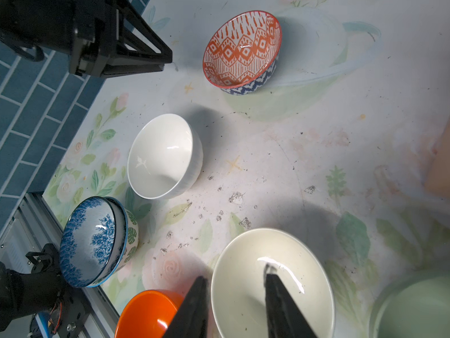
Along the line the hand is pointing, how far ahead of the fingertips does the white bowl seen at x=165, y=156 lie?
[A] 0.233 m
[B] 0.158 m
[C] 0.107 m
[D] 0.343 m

[A]

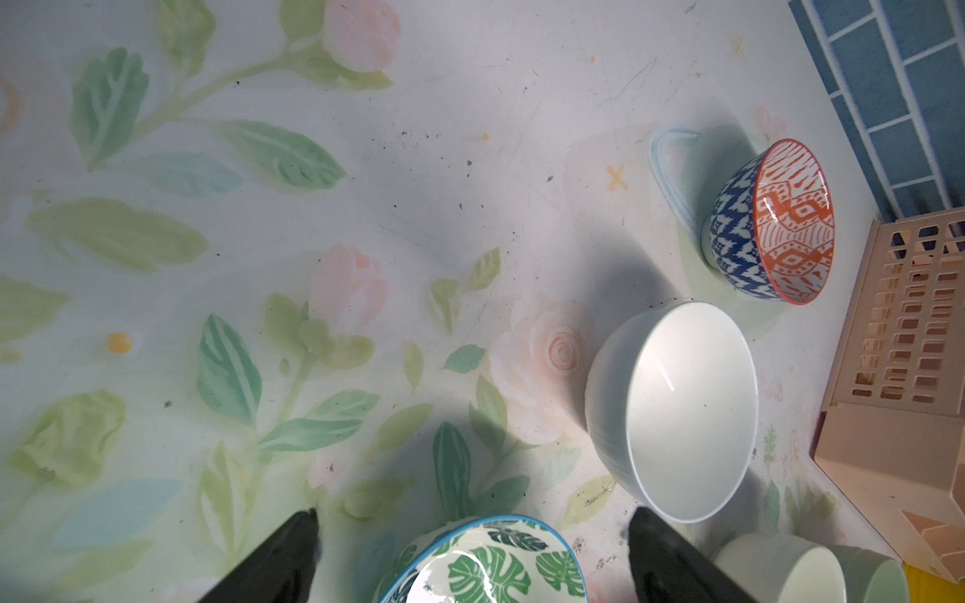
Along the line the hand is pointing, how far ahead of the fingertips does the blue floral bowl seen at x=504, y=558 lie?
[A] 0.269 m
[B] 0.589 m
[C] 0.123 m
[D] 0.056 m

[D]

